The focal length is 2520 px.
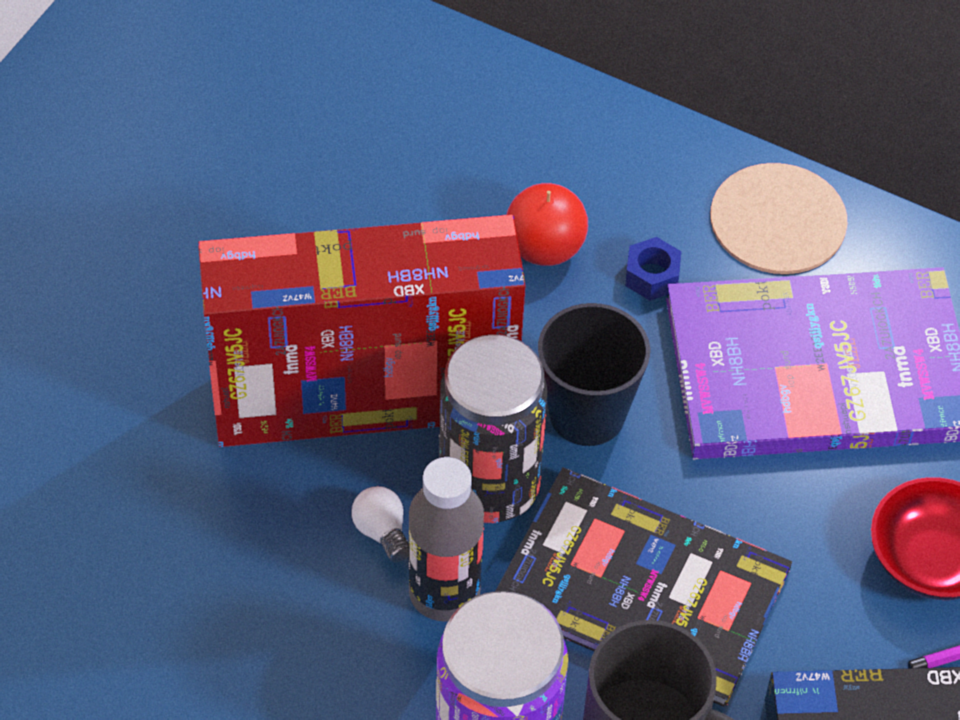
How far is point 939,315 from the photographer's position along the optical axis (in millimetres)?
1828

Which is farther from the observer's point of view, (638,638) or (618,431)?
(618,431)

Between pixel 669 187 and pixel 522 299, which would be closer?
pixel 522 299

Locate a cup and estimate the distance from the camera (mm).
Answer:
[592, 364], 1790 mm

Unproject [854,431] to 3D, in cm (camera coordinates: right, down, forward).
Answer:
(26.2, 5.0, 176.8)

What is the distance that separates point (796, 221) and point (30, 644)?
0.647m

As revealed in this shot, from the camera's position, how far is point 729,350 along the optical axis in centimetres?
180.5

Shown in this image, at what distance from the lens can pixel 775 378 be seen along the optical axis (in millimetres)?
1792

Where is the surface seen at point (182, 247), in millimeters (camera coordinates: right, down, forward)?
(-220, -83, 1870)

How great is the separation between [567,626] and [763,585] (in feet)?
0.450

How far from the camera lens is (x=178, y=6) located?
2.008 m

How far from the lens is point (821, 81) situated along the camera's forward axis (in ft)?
7.161

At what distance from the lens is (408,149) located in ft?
6.329

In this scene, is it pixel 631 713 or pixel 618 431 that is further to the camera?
pixel 618 431

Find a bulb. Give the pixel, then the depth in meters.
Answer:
(382,520), 1.705 meters

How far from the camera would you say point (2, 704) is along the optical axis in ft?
5.421

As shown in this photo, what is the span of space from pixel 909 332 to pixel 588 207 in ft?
0.853

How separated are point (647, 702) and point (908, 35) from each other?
698mm

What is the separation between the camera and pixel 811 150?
225.6 cm
